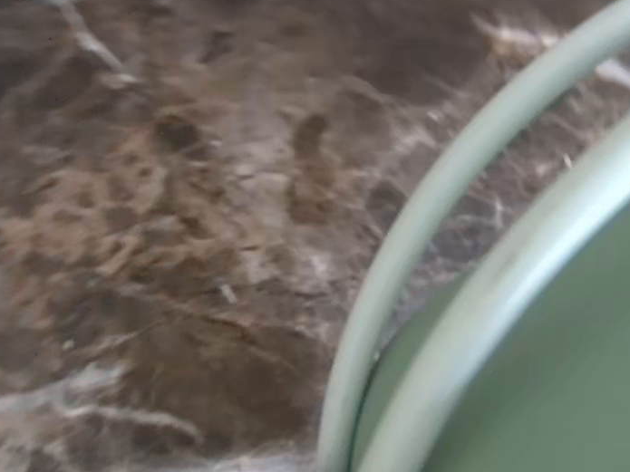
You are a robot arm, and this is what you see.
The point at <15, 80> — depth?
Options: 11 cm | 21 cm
11 cm
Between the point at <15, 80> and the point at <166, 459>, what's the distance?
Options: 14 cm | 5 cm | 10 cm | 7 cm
7 cm
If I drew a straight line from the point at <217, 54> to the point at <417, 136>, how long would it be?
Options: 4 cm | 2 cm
4 cm
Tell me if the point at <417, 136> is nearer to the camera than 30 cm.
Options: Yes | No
Yes
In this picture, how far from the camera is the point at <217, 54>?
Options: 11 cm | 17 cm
11 cm
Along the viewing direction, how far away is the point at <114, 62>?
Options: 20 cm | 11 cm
11 cm
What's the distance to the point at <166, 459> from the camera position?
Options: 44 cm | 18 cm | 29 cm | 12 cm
12 cm
